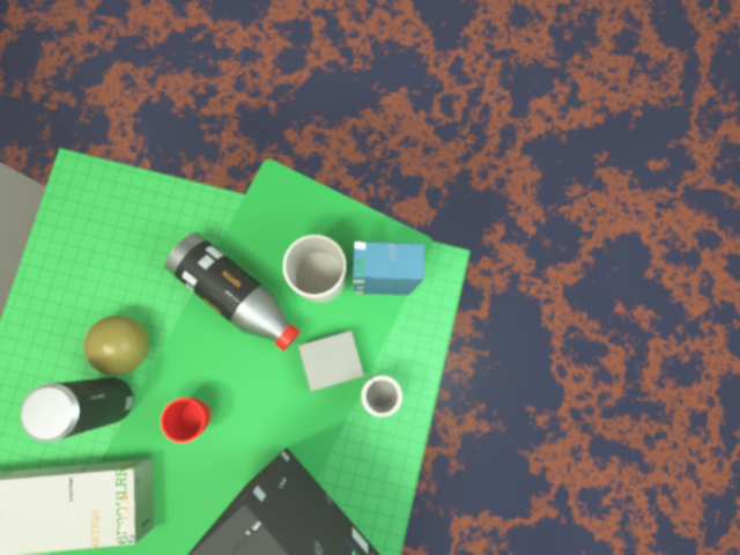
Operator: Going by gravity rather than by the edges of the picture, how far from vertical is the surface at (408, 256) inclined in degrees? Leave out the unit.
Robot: 90
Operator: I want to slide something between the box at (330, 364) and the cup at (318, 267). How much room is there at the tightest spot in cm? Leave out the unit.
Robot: 4.1
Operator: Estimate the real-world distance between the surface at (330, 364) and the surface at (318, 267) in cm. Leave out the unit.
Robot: 11.8
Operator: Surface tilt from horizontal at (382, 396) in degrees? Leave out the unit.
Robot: 0
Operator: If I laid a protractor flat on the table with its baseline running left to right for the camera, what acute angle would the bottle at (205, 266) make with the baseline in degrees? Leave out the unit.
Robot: 39
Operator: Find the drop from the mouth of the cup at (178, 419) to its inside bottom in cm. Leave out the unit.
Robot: 4.8
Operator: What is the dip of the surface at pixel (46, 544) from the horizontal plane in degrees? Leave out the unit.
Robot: 0
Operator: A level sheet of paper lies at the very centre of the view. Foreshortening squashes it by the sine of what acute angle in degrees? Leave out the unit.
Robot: 82
